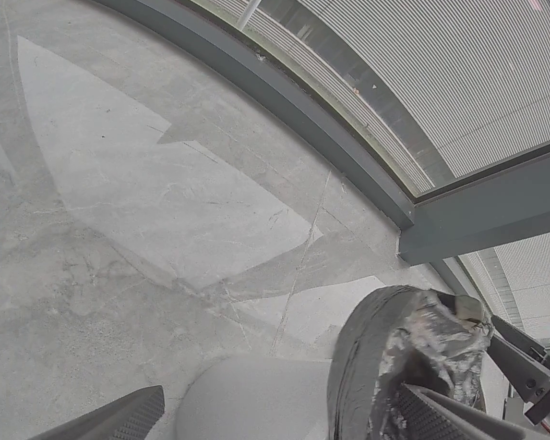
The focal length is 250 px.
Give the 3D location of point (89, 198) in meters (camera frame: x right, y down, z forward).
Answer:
(-0.225, -0.034, 0.266)

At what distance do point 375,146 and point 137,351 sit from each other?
0.609 m

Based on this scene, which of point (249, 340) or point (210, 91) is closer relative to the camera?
point (249, 340)

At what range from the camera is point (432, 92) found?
439 mm

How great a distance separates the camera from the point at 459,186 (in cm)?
53.1

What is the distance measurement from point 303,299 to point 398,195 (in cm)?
38.4

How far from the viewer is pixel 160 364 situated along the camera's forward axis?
0.242 metres

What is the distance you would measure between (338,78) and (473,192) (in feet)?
1.293

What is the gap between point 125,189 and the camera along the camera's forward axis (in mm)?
294

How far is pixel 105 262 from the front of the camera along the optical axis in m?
0.252

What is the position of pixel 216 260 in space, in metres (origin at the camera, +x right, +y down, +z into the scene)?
(-0.080, 0.054, 0.328)

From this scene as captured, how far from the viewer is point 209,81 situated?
438mm

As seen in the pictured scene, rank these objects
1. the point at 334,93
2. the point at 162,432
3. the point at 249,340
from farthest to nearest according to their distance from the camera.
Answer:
the point at 334,93, the point at 249,340, the point at 162,432

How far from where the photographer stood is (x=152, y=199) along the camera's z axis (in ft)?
1.017

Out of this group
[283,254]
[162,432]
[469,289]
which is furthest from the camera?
[469,289]

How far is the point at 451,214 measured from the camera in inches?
20.04

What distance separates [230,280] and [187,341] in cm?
10.0

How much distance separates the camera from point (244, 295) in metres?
0.332

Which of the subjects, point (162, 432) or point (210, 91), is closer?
point (162, 432)

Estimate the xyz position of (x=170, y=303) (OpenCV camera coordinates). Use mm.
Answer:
(-127, 97, 275)

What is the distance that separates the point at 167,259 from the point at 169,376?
5.63 inches

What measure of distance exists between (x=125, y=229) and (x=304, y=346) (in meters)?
0.305

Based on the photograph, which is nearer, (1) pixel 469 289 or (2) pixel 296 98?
(2) pixel 296 98
